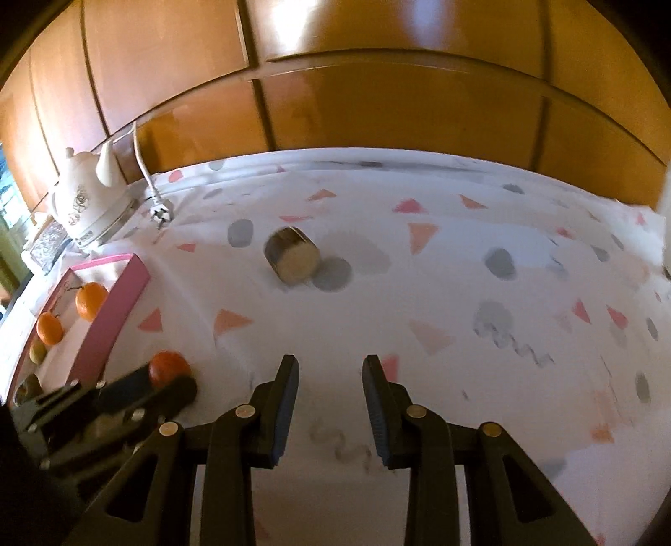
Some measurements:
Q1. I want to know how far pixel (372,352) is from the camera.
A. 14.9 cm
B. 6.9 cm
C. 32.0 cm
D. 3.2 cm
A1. A.

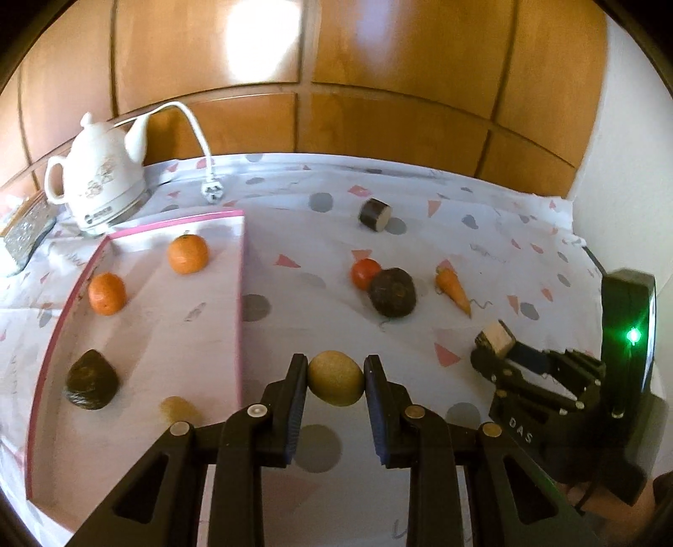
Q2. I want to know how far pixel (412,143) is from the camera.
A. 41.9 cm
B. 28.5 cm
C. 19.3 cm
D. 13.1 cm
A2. A.

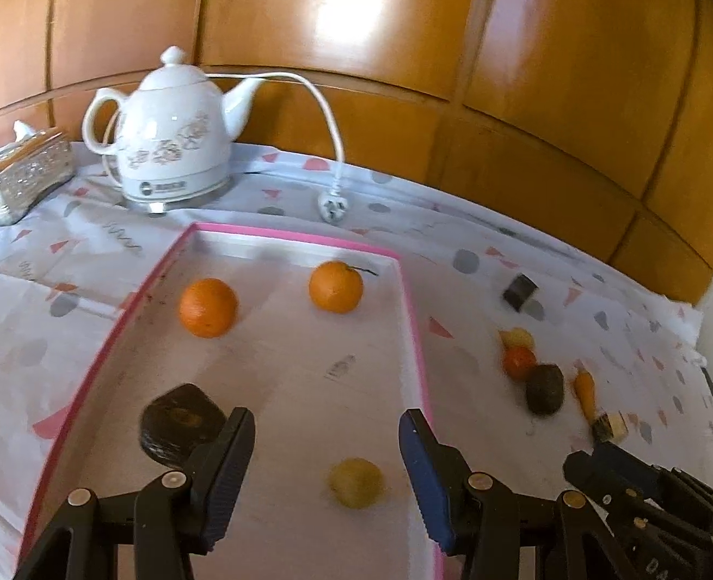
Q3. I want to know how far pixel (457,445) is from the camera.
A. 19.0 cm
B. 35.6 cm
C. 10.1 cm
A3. A.

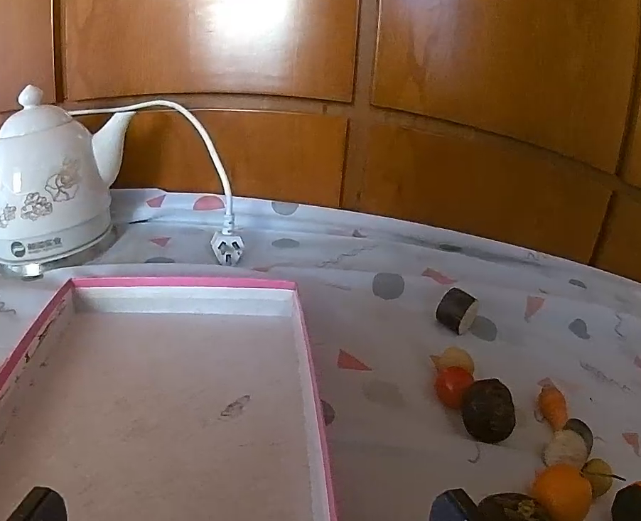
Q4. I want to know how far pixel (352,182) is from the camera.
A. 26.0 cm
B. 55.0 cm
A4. B.

